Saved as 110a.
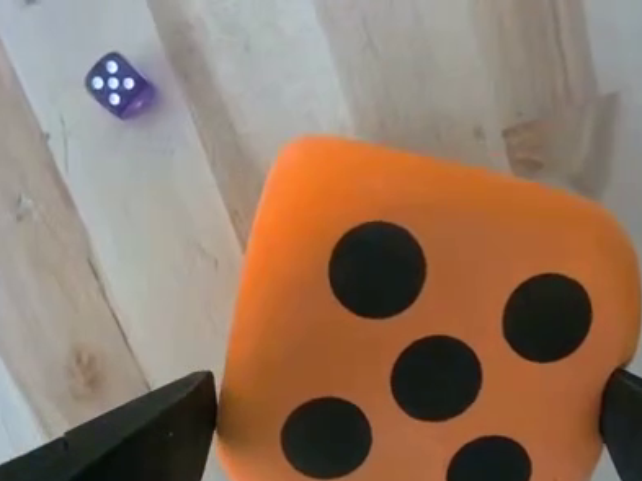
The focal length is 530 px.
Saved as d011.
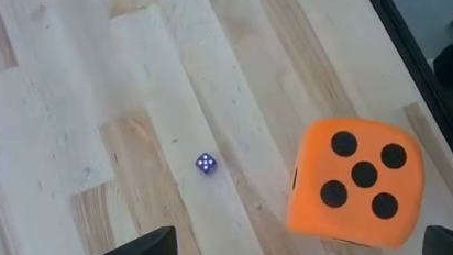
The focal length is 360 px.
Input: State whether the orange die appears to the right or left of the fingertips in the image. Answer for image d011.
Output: right
